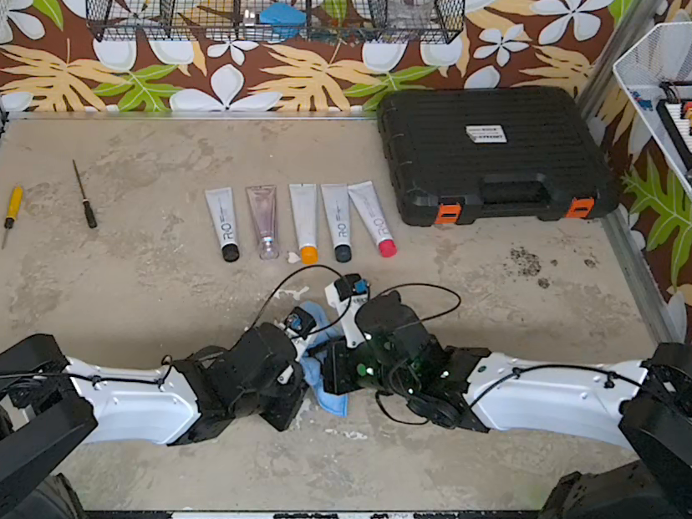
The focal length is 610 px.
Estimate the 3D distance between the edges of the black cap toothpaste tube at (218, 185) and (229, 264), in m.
0.162
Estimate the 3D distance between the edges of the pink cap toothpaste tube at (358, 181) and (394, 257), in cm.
16.2
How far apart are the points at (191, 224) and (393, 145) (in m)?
0.390
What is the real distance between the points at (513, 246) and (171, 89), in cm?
70.3
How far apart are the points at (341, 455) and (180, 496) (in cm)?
22.0
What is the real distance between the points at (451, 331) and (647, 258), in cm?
42.3
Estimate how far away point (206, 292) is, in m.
0.989
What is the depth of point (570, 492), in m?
0.665
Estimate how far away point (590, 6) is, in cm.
107.7
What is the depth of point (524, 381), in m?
0.579
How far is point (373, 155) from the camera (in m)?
1.188
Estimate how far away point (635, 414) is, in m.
0.465
